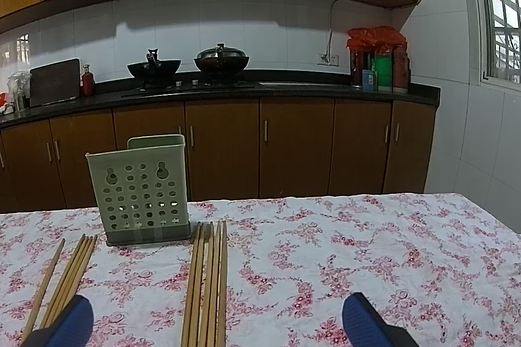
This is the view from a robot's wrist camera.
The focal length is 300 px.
The pale green perforated utensil holder measures 127 mm across.
